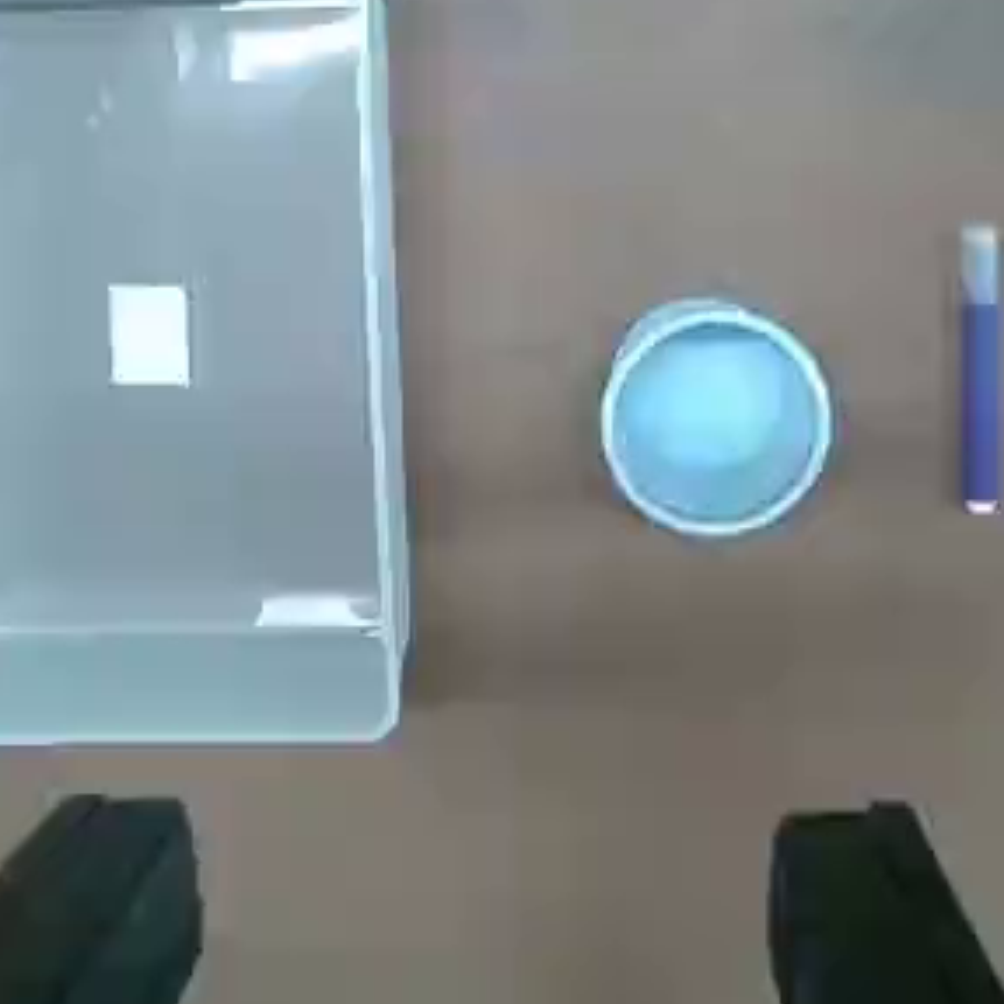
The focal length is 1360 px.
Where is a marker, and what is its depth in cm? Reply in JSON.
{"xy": [981, 369], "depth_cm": 62.1}
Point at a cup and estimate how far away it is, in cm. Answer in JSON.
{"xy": [718, 421], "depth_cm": 60.3}
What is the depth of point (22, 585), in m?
0.649
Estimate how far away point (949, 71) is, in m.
0.609
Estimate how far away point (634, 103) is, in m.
0.612
